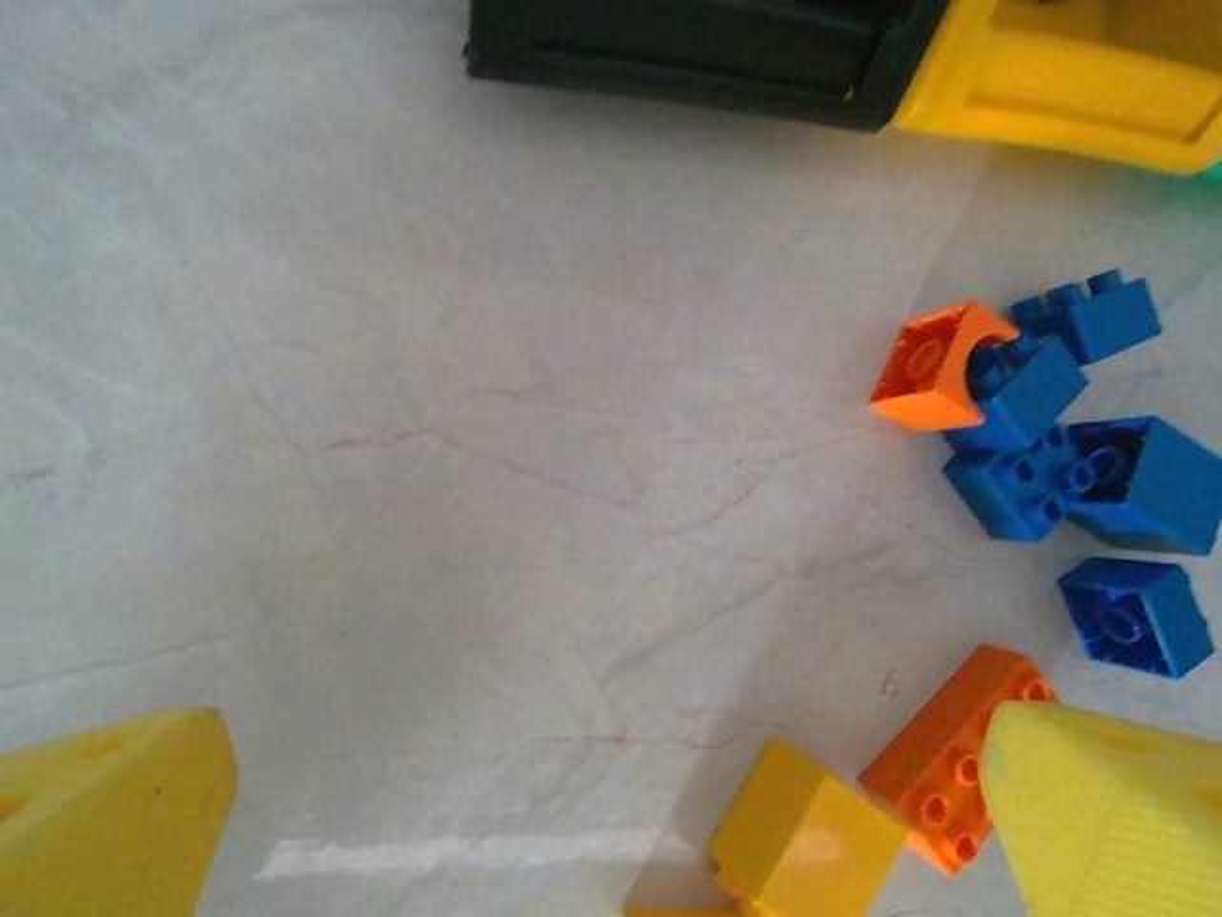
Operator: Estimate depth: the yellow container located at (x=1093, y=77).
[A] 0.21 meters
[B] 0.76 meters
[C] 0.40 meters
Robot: [A]
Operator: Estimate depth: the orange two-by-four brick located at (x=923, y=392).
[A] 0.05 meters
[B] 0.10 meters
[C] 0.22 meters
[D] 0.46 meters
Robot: [C]
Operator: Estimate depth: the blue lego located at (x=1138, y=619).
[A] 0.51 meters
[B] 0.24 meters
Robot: [B]
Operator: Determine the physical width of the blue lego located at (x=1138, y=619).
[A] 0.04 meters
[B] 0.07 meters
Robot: [A]
